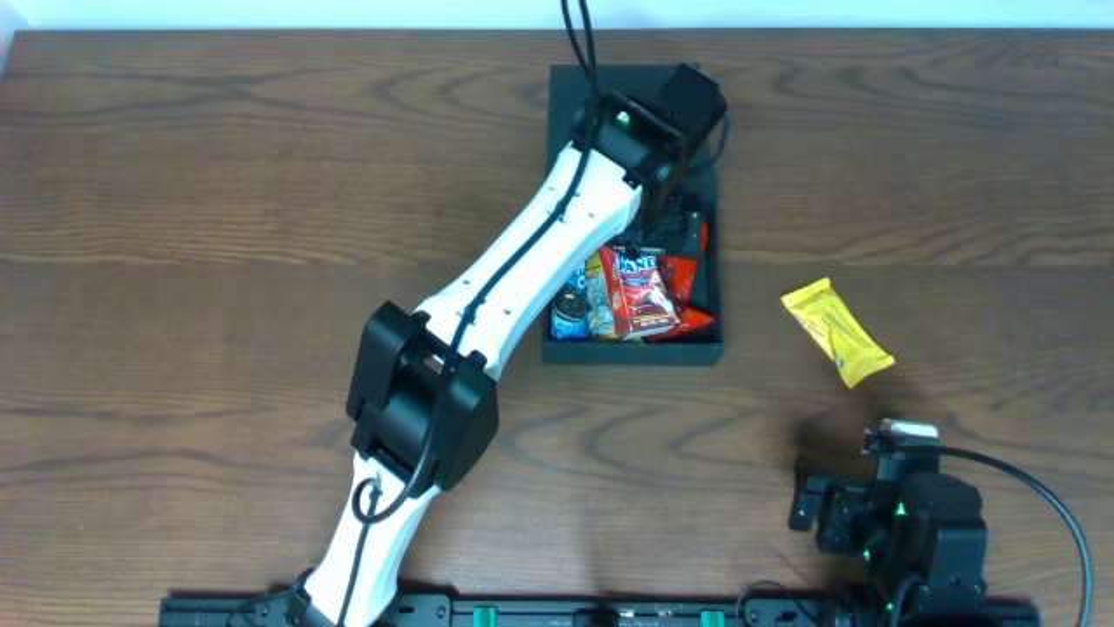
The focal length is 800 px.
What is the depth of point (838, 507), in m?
0.700
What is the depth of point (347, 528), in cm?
61.5
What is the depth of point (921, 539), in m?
0.586
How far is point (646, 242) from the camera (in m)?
0.744
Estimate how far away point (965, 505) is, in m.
0.580
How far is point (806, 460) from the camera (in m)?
0.759
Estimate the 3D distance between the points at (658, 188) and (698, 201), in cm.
20.2
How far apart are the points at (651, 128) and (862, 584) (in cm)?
44.6
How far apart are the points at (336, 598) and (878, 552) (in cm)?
45.1
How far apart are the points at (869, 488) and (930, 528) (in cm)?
13.0
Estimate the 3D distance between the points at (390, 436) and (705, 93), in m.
0.359
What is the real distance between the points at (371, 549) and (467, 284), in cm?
23.6
